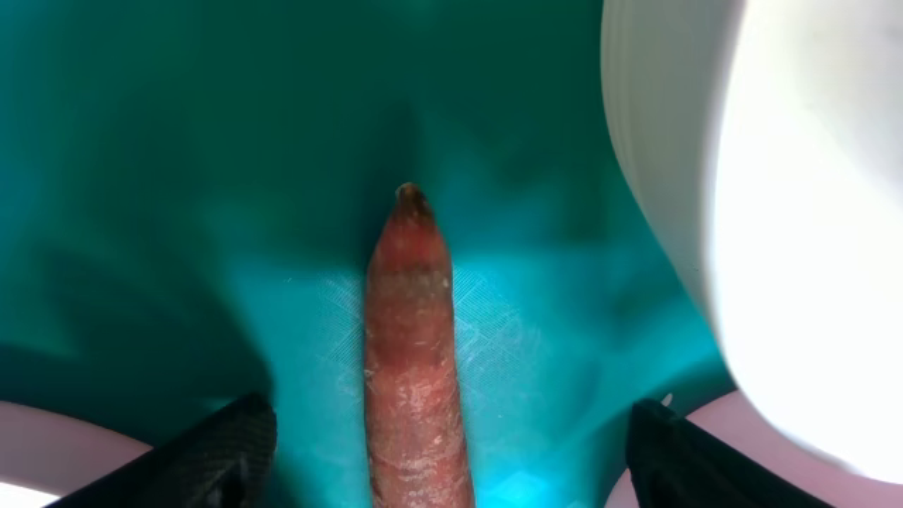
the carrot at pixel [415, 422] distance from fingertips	1 cm.
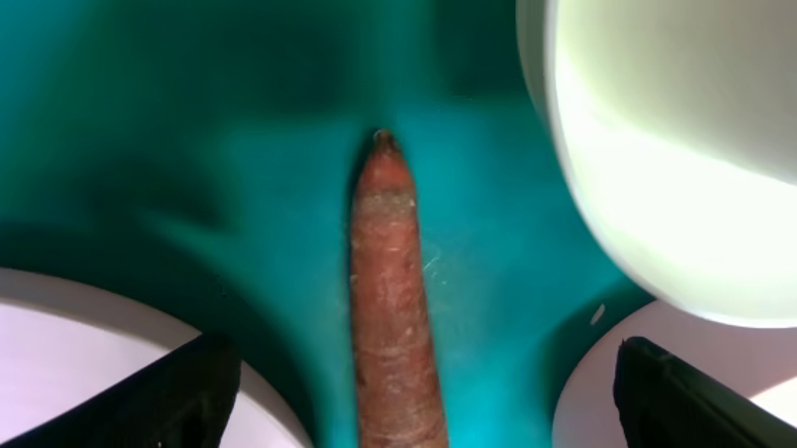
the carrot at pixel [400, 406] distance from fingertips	3 cm.
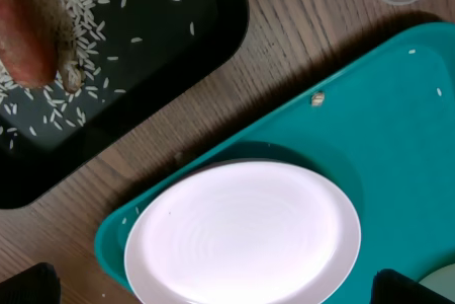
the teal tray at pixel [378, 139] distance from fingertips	20 cm.
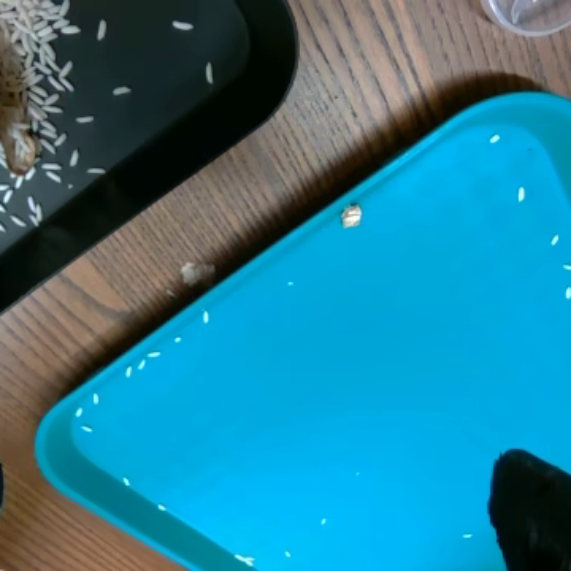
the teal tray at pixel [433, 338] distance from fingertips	19 cm.
